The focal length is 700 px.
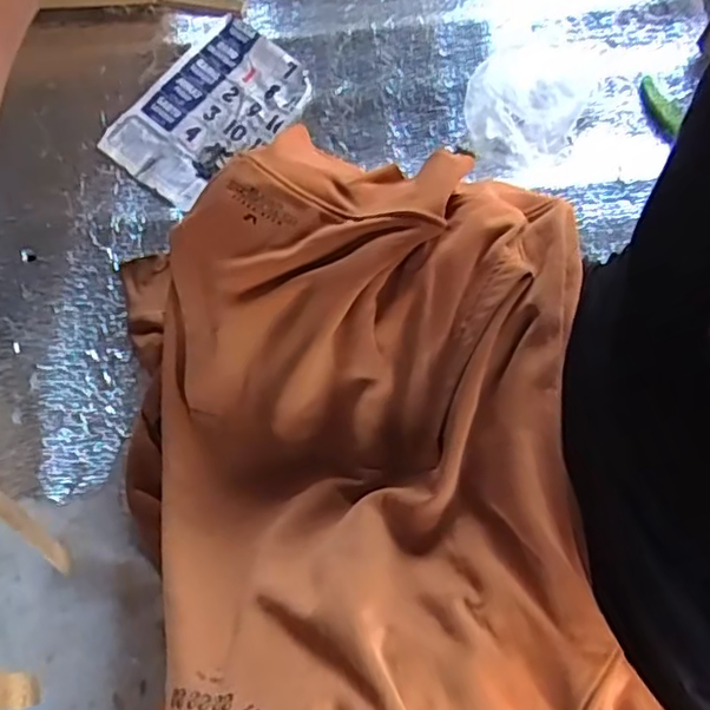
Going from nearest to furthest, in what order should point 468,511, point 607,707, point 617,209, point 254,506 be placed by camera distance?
point 607,707 → point 468,511 → point 254,506 → point 617,209

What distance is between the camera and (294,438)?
0.591 metres

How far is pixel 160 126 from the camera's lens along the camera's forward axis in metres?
0.843

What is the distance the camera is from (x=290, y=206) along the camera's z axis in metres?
0.586

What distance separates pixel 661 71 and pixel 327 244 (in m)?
0.530

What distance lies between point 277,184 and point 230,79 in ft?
1.130

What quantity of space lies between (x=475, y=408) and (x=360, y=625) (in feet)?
0.579

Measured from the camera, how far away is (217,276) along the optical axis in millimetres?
593

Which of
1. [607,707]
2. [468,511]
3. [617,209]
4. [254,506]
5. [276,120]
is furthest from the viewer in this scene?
[276,120]

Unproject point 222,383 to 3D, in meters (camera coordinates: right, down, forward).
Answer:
(-0.116, 0.025, 0.614)

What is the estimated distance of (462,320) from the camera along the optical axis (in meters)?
0.547

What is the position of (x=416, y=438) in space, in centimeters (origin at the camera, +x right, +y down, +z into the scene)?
(4.9, 6.5, 55.5)

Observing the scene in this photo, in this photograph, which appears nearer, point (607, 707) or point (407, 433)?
point (607, 707)

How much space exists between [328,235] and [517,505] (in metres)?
0.252

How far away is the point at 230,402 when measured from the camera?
2.011ft

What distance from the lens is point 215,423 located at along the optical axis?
0.621 meters

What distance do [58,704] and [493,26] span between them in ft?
2.794

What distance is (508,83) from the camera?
0.801m

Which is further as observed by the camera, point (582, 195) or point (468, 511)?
point (582, 195)

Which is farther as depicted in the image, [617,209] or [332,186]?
[617,209]

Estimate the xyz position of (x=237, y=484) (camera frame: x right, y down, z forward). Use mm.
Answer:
(-100, 110, 600)

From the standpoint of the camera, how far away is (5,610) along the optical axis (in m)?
0.625

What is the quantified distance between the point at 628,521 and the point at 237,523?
0.308m
